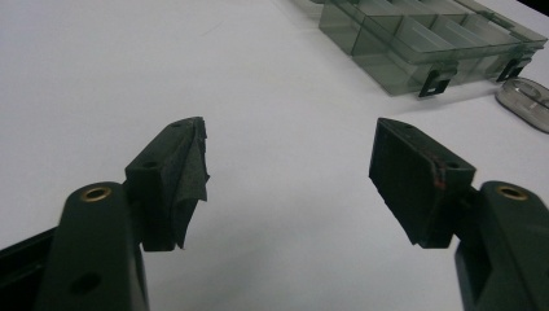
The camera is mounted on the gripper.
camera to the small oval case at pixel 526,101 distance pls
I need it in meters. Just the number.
0.248

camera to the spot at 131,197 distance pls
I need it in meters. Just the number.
0.075

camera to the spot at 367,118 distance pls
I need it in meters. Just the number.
0.214

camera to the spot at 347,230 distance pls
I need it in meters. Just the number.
0.147

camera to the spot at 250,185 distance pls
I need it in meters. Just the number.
0.155

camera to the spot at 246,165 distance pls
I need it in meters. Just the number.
0.164

